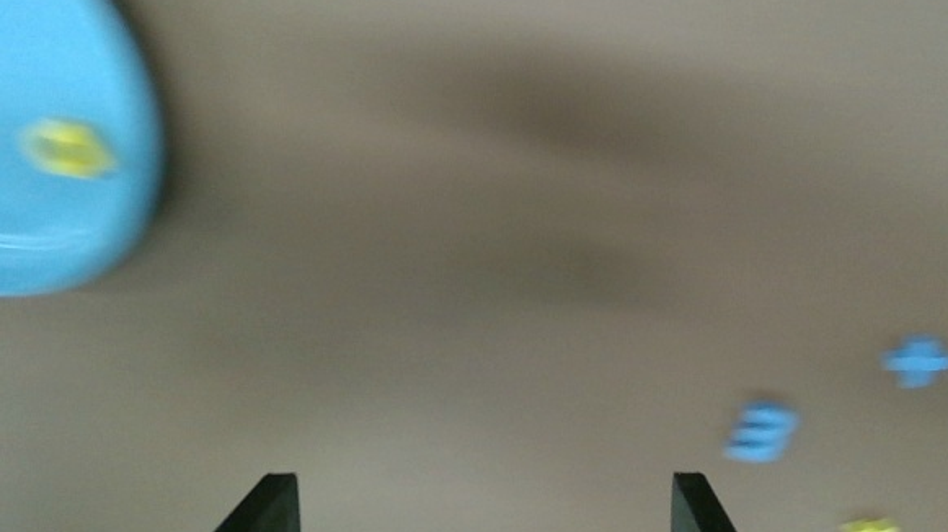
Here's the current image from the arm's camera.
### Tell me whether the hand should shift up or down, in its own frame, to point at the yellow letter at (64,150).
Go up.

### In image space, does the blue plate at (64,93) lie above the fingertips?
Yes.

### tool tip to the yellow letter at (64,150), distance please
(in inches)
About 10.2 in straight-line.

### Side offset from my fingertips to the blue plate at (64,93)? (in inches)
It comes to 7.7 in left.

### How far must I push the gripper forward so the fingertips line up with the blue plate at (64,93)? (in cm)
12.6 cm.

